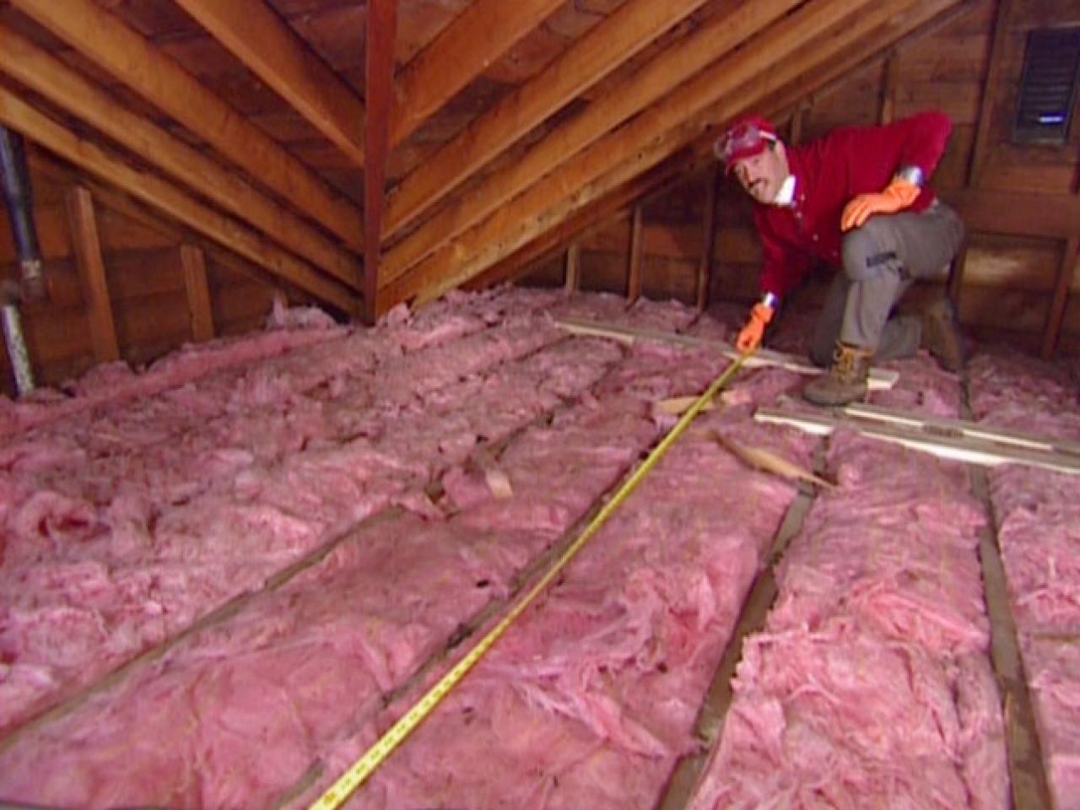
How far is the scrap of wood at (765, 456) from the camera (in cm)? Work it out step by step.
Edge pixels: (711, 435), (836, 485)
True span ≈ 36.8 cm
Apparent span = √((836 - 711)² + (485 - 435)²) = 135 px
Focal length ≈ 740 px
Distance from the camera = focal length · true span / apparent span = 740 · 36.8 / 135 = 201.7 cm
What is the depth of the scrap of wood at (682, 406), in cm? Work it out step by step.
Edge pixels: (652, 412), (714, 400)
True span ≈ 21.3 cm
Apparent span = √((714 - 652)² + (412 - 400)²) = 63 px
Distance from the camera = focal length · true span / apparent span = 740 · 21.3 / 63 = 250.2 cm
